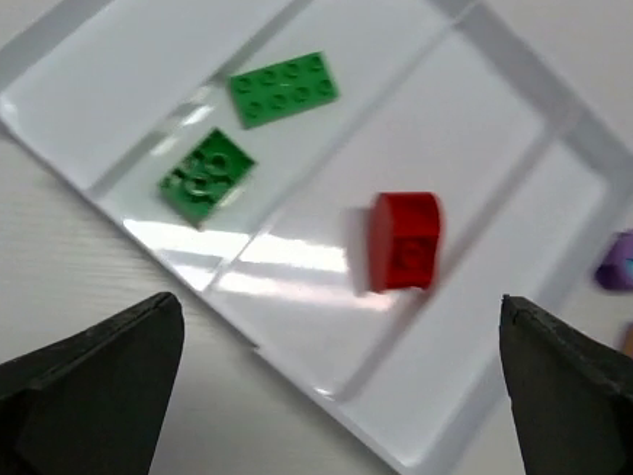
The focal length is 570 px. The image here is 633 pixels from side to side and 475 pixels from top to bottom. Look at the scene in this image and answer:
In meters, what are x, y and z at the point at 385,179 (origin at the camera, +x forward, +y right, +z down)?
(0.375, 0.046, -0.038)

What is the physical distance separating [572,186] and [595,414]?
363 millimetres

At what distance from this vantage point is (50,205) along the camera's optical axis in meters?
0.330

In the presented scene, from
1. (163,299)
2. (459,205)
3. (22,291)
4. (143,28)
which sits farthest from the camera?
(459,205)

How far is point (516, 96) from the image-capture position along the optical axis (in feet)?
1.332

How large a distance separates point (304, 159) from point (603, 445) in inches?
11.73

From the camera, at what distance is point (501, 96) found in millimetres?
404

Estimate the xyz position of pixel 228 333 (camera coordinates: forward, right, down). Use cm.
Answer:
(34.2, -5.1, 5.7)

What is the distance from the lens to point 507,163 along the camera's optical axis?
1.305 feet

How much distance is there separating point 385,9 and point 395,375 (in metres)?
0.247

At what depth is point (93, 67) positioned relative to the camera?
1.125 ft

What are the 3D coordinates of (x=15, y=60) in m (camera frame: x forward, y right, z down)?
(0.319, -0.162, -0.096)

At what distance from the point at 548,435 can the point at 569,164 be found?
0.350 m

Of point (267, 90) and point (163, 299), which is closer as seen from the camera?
point (163, 299)

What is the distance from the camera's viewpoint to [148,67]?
350 mm

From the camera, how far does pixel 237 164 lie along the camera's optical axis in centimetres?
33.4

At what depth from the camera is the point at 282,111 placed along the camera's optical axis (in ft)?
1.167

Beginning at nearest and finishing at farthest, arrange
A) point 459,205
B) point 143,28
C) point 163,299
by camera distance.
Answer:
1. point 163,299
2. point 143,28
3. point 459,205

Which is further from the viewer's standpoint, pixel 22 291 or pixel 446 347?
pixel 446 347

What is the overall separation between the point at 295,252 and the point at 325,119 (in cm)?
8.9

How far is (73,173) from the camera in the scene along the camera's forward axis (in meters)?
0.333

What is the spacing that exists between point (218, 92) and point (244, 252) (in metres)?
0.100
